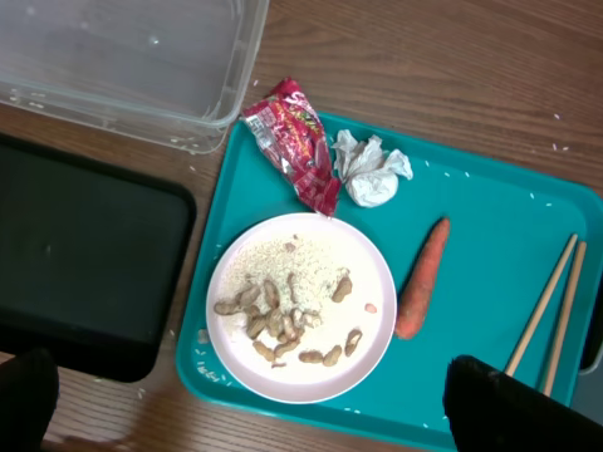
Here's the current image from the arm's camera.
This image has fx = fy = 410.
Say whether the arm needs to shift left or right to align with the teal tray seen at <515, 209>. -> Right
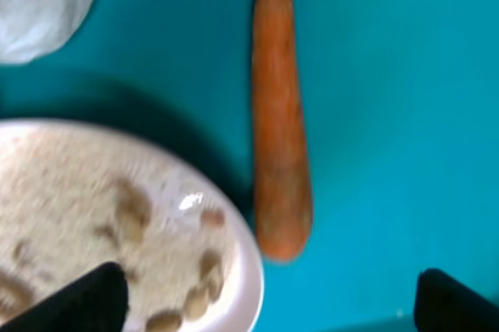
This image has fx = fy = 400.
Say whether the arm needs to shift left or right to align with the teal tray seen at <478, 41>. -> Right
